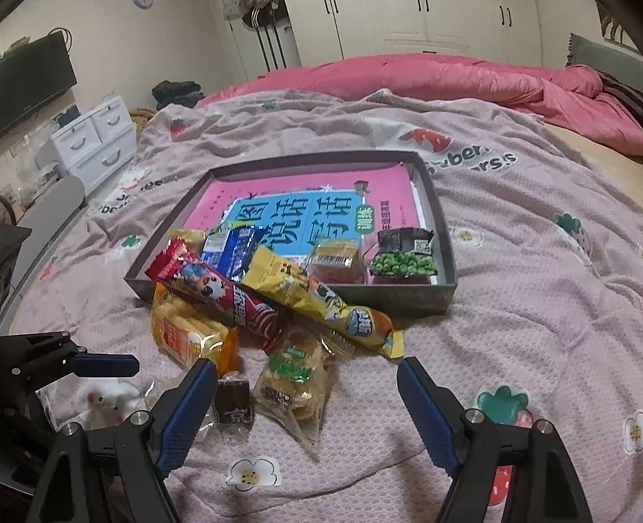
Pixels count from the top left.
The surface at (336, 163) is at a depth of 35.2 cm.
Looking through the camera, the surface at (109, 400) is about 16.0 cm away.
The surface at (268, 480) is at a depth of 11.9 cm.
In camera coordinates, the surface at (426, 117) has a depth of 42.0 cm.
